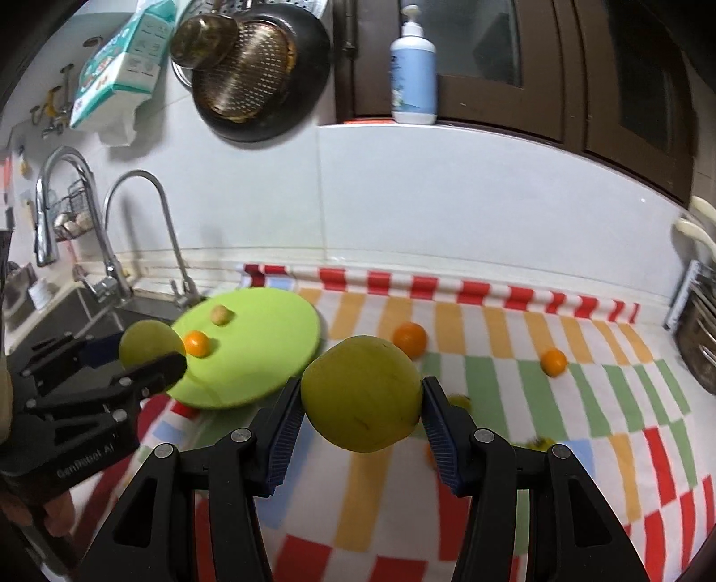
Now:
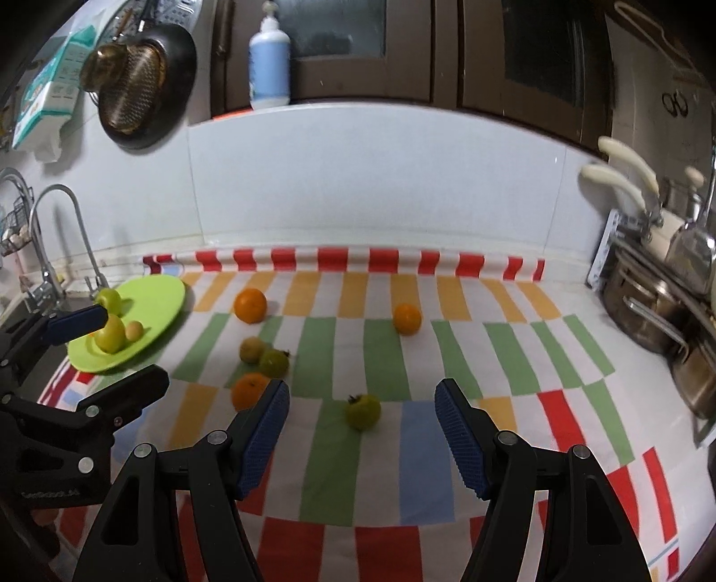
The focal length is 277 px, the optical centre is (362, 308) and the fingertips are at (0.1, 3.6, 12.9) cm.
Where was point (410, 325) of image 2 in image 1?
[558, 369]
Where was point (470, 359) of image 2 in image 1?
[600, 400]
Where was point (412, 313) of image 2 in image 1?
[561, 358]
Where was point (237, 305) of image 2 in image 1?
[398, 341]
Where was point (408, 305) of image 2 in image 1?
[557, 351]
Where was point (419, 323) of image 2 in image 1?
[564, 366]
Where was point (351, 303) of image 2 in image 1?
[500, 342]
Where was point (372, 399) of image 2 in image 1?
[554, 441]
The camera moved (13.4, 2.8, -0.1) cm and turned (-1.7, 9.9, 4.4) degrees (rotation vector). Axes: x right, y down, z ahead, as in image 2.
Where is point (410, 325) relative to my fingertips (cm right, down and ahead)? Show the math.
Same point in image 1: (558, 369)
Lens distortion: too large to triangulate
Depth ≈ 29.3 cm
Right of the camera ≈ 5.2 cm
Down from the camera ≈ 1.9 cm
From the fingertips = (right, down, depth) − fingertips = (5.2, 1.9, 29.3) − (0.1, 3.6, 12.9) = (5.1, -1.7, 16.4) cm
Between the fingers? no
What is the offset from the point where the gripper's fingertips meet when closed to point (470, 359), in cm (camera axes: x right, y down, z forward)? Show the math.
Same point in image 1: (600, 400)
Lens distortion: too large to triangulate
Depth ≈ 27.3 cm
Right of the camera ≈ 11.5 cm
Down from the camera ≈ 5.4 cm
From the fingertips = (right, down, depth) − fingertips = (11.5, 5.4, 27.3) − (0.1, 3.6, 12.9) = (11.4, 1.8, 14.4) cm
Between the fingers? no
